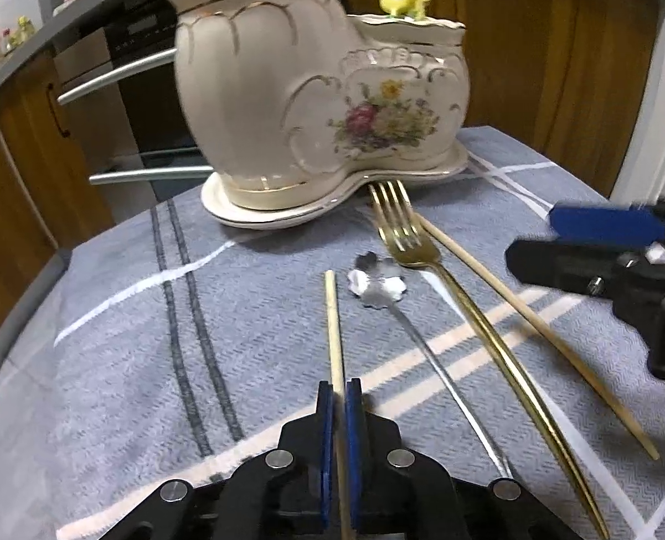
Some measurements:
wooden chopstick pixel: column 334, row 331
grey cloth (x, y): column 120, row 331
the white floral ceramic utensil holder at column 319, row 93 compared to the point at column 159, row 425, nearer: the point at column 159, row 425
